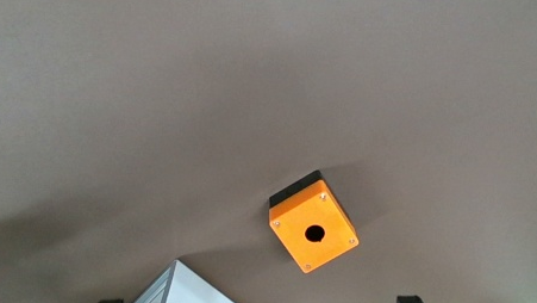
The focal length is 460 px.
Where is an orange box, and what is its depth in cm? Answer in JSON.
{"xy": [310, 222], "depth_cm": 50.0}
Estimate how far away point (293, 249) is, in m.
0.51
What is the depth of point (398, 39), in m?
0.51
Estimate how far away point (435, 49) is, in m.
0.51
